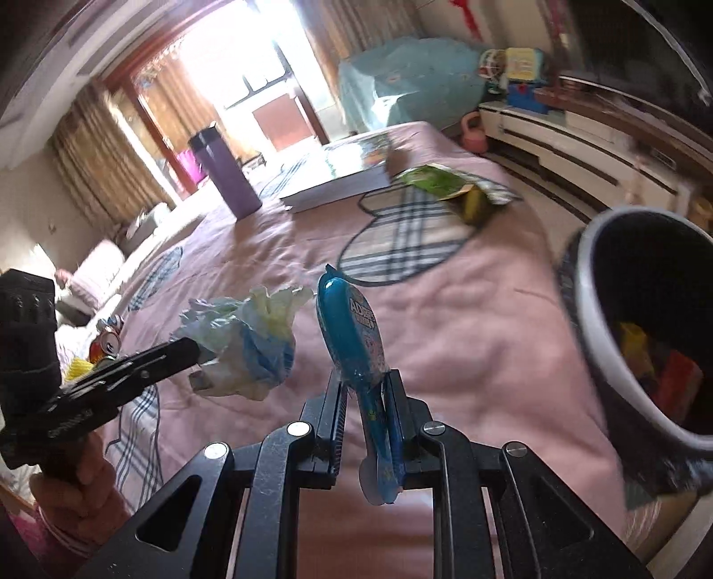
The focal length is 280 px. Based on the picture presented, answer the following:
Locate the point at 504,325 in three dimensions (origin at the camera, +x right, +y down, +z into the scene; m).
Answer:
(0.087, 0.012, 0.152)

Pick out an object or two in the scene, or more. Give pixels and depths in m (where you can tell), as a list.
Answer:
- blue plastic candy wrapper (352, 330): 0.103 m
- white-rimmed trash bin (597, 356)

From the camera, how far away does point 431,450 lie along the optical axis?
0.070 meters

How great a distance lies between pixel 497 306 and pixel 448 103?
60.05 inches

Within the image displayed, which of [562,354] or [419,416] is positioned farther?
[562,354]

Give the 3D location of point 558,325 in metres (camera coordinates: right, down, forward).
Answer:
(0.114, 0.012, 0.130)

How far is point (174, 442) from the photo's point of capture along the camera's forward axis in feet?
0.612

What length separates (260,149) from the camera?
305.7cm

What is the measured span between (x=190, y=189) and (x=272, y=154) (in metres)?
1.463

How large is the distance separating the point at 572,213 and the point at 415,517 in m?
1.171

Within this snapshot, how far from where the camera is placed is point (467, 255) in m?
0.203

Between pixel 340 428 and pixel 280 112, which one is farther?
pixel 280 112

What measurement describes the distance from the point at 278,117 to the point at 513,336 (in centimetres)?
371.1

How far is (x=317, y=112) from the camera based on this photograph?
1.962 m

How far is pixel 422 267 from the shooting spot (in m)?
0.216

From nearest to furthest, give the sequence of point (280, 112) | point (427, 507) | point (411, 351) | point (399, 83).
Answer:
point (427, 507), point (411, 351), point (399, 83), point (280, 112)

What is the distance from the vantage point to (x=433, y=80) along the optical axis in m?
1.094

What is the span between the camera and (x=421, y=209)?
269mm
